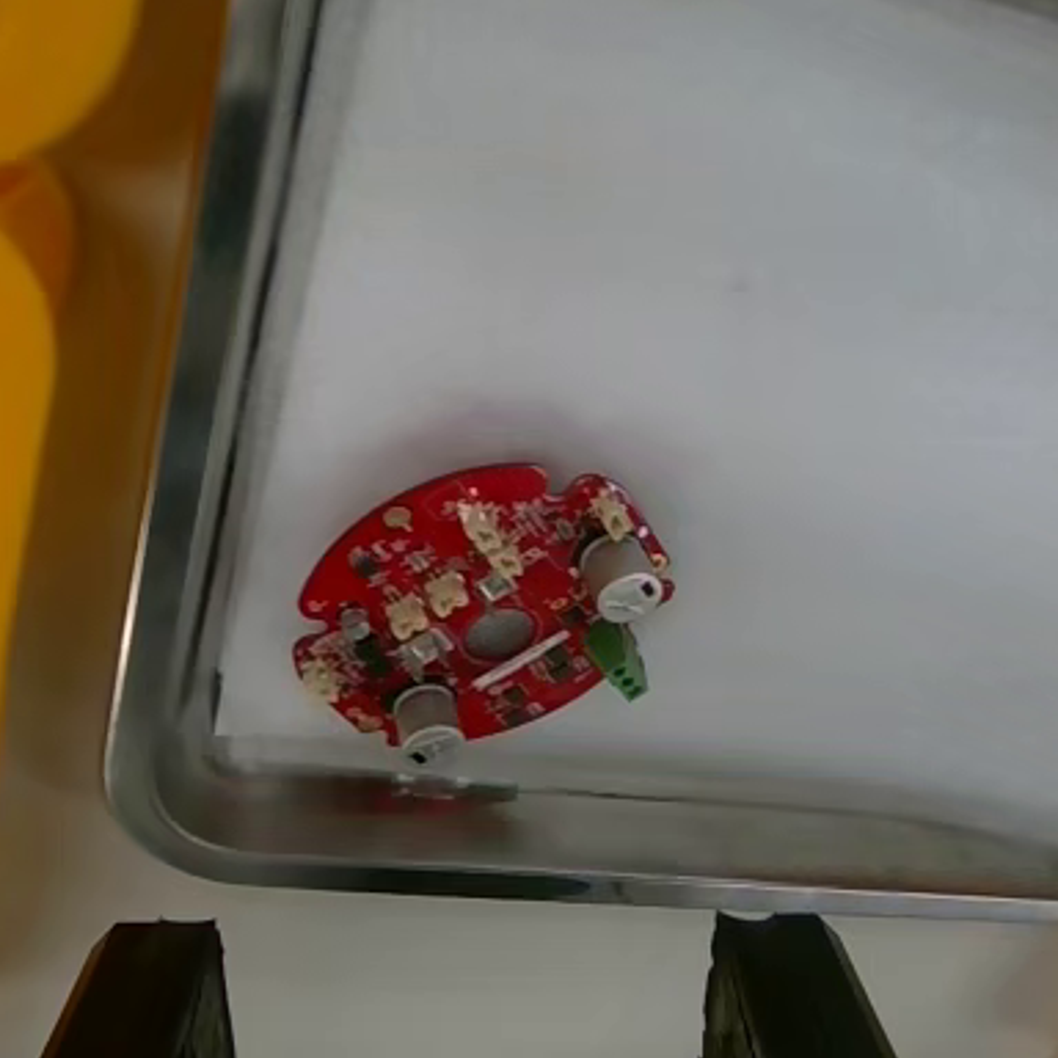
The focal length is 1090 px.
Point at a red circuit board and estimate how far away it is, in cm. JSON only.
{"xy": [411, 588], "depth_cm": 25.5}
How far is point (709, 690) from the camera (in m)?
0.297
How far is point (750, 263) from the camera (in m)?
0.241
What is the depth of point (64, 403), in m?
0.235
